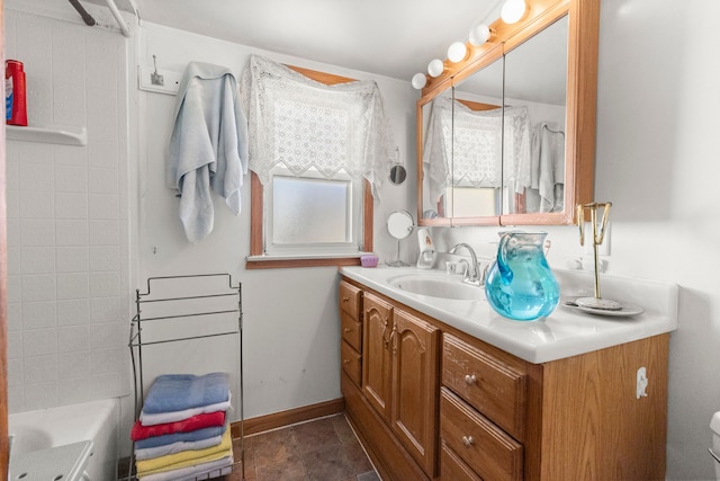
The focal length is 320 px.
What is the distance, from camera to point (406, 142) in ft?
6.81

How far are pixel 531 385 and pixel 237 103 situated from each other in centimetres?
165

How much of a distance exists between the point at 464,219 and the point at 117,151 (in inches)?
67.0

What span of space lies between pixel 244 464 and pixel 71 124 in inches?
68.9

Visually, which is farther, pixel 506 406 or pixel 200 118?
pixel 200 118

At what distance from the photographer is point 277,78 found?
5.64 ft

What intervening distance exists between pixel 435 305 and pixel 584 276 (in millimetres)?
561

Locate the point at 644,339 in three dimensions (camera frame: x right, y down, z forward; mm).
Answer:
(800, 279, 889)

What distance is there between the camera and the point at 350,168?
6.16 feet

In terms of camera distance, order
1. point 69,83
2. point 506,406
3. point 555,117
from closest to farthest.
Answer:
point 506,406 < point 555,117 < point 69,83

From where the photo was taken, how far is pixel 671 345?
37.9 inches

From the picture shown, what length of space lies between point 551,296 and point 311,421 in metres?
1.60

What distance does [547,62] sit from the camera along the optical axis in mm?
1207

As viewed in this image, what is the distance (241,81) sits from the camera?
168cm

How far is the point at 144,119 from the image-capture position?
1526mm

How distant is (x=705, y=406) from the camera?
35.0 inches

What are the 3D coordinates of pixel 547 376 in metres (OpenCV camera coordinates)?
(0.43, 0.31, 0.72)

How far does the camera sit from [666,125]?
3.16ft

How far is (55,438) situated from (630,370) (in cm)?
198

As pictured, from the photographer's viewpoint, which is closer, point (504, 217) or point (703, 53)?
point (703, 53)

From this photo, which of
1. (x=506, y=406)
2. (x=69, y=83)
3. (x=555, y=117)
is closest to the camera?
(x=506, y=406)

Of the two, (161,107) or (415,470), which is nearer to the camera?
(415,470)

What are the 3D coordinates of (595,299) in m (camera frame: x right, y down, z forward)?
(0.76, 0.19, 1.01)
